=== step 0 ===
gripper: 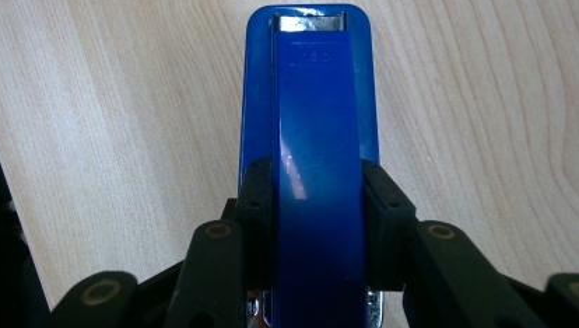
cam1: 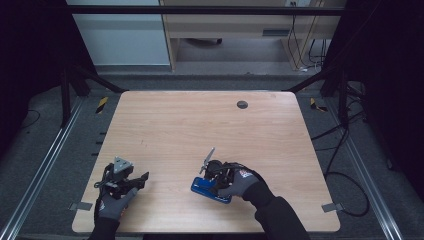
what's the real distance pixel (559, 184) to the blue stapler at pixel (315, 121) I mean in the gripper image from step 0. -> Approx. 11.2 cm.
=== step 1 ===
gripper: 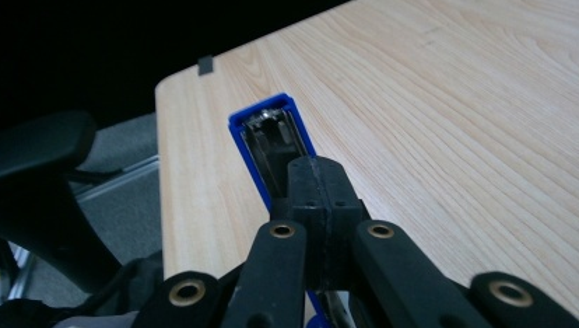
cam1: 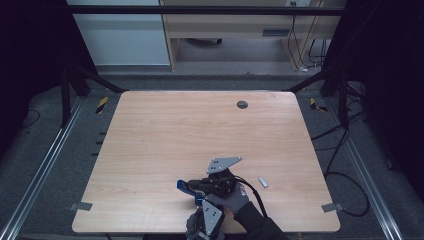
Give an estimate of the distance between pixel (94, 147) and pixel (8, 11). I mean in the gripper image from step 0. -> Approx. 7.1 cm.
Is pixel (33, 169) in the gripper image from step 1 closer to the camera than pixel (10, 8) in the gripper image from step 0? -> No.
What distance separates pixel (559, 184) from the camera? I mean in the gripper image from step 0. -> Approx. 12.3 cm.
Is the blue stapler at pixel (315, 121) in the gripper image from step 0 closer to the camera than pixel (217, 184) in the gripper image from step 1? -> Yes.
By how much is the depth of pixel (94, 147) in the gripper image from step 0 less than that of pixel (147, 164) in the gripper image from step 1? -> 119.3 cm.
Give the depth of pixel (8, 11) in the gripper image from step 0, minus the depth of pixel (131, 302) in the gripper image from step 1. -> -14.6 cm.
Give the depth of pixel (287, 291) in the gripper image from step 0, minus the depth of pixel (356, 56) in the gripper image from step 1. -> -25.5 cm.
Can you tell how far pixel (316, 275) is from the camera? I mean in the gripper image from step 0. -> Approx. 7.6 cm.
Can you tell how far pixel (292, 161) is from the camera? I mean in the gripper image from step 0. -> Approx. 8.1 cm.
